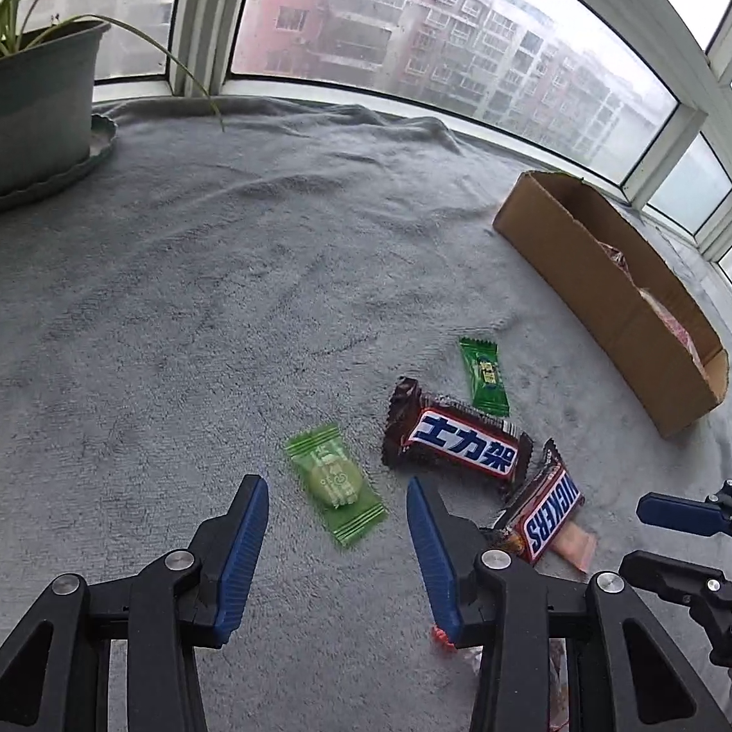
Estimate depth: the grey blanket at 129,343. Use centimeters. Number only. 16.4
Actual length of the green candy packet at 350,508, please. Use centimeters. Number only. 4.8
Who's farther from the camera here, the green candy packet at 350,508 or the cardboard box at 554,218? cardboard box
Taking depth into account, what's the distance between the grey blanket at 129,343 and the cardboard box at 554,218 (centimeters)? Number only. 30.9
